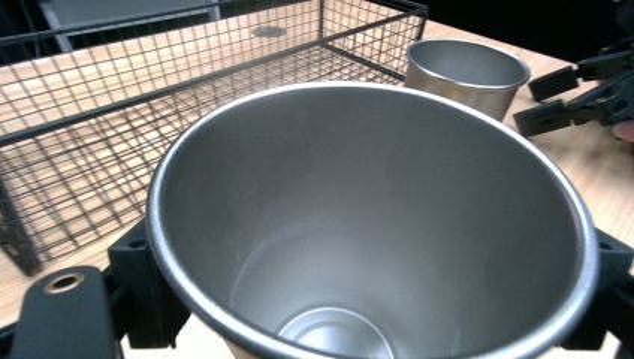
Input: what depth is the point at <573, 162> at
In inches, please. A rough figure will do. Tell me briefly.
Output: Seen from the camera, the point at <573, 162> lies at a depth of 11 inches.
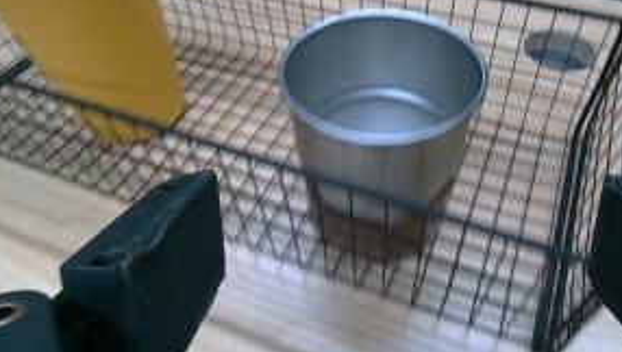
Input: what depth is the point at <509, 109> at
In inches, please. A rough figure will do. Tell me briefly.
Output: Seen from the camera, the point at <509, 109> lies at a depth of 11 inches.
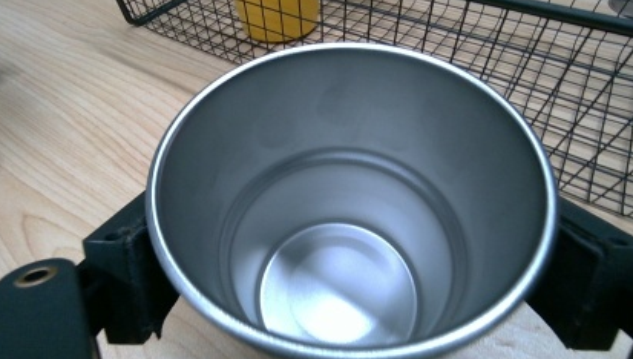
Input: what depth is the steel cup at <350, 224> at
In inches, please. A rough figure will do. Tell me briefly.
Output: Seen from the camera, the steel cup at <350, 224> lies at a depth of 4 inches.
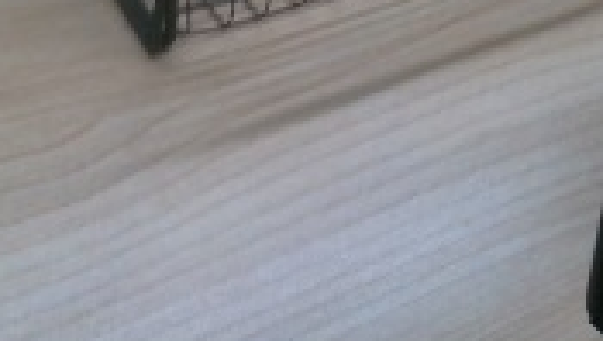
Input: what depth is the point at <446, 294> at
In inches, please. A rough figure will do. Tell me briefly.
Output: Seen from the camera, the point at <446, 294> lies at a depth of 7 inches.
